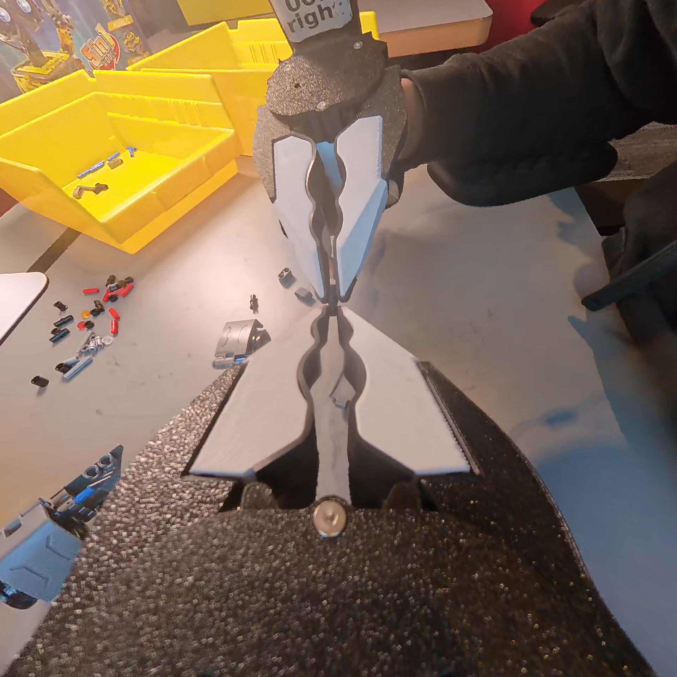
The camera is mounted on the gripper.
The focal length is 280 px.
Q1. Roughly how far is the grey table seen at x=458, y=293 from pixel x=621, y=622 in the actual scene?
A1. about 202 millimetres

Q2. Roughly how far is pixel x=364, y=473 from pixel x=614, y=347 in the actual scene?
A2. about 223 millimetres

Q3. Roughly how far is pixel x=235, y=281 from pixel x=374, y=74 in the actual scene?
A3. about 198 millimetres

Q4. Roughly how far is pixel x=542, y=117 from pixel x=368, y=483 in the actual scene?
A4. about 348 millimetres

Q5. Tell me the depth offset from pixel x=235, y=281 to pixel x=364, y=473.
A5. about -208 millimetres

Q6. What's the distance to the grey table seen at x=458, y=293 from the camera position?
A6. about 240 millimetres

